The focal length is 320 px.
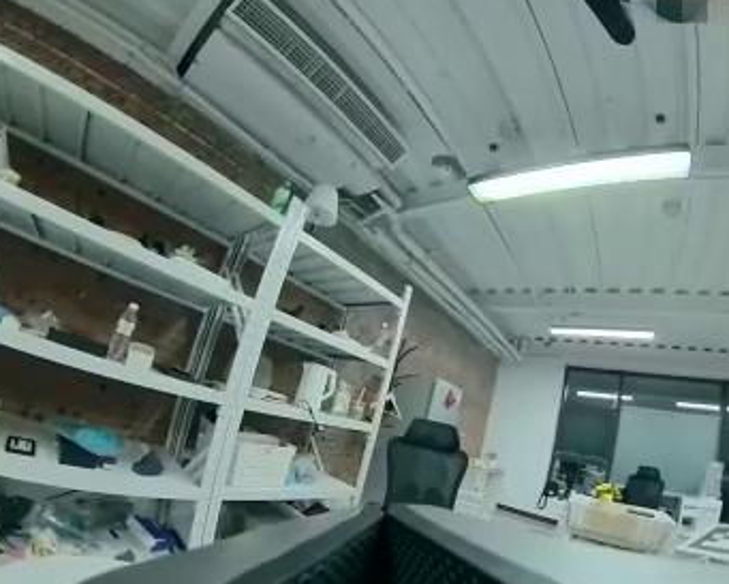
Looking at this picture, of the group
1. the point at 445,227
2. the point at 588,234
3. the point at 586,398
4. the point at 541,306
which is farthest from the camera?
the point at 586,398

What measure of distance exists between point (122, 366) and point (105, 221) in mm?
929

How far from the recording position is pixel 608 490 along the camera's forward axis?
66.11 inches

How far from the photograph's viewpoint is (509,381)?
5096 millimetres

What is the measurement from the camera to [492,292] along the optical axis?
3.908 metres

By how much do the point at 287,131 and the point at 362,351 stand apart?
1.421m

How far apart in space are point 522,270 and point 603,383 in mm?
2967

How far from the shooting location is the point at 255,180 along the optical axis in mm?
2127

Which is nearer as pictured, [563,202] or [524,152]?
[524,152]

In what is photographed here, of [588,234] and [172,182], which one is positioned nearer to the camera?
[172,182]

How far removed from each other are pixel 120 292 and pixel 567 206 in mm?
2999

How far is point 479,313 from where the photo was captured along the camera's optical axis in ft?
12.016

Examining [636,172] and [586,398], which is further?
[586,398]

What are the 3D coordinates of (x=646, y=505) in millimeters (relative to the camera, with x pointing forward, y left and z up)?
(2502, -3357, -2399)

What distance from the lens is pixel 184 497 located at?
103.8cm

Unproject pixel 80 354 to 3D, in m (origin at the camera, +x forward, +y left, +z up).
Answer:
(0.854, 0.939, -0.172)

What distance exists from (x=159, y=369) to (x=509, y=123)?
231.3 centimetres

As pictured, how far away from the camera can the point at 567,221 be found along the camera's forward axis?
238.3cm

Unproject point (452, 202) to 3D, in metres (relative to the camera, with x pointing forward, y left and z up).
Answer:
(2.334, -0.641, 0.674)

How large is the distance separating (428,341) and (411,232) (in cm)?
127.2

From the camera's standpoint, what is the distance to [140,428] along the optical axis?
144.0 cm

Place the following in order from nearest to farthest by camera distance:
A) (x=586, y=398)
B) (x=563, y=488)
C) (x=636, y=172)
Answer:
1. (x=636, y=172)
2. (x=563, y=488)
3. (x=586, y=398)

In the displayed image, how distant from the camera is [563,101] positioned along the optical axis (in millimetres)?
1535
